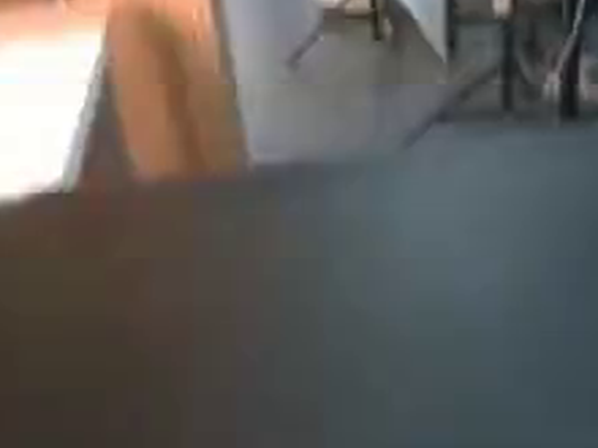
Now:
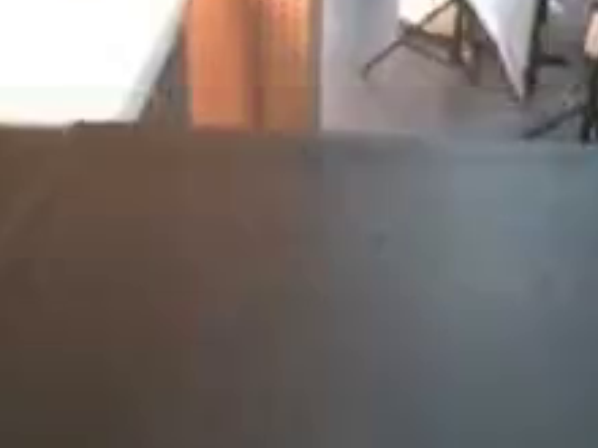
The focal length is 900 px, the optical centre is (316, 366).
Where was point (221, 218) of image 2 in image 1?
[157, 266]
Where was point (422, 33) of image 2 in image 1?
[342, 15]
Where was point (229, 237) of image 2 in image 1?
[166, 282]
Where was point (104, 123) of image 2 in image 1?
[46, 192]
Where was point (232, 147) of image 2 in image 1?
[158, 201]
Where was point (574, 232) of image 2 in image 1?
[445, 226]
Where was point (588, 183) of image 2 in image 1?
[457, 179]
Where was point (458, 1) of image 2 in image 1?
out of view
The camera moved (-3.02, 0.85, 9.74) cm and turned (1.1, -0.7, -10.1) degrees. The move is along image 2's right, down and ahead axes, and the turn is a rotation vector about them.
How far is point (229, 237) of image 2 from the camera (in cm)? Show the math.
Match in image 1: (166, 282)
Lens distortion: small
Corrected for the turn = (166, 282) rotated by (-1.1, 0.7, 10.1) degrees = (193, 276)
Disparity in y = 276 - 237 = 39 px
Pixels from centre = 276 - 366 = -90 px
Depth = (focal length × move down - pixels from centre × move ahead) / disparity = (900 × 0.85 - (-90) × 9.74) / 39 = (765 - (-876.6)) / 39 = 1641.6 / 39 = 42.1 cm
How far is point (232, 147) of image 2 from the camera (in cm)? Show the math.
Match in image 1: (158, 201)
Lens distortion: small
Corrected for the turn = (158, 201) rotated by (-1.1, 0.7, 10.1) degrees = (199, 195)
Disparity in y = 195 - 147 = 48 px
Pixels from centre = 195 - 366 = -171 px
Depth = (focal length × move down - pixels from centre × move ahead) / disparity = (900 × 0.85 - (-171) × 9.74) / 48 = (765 - (-1665.54)) / 48 = 2430.54 / 48 = 50.6 cm
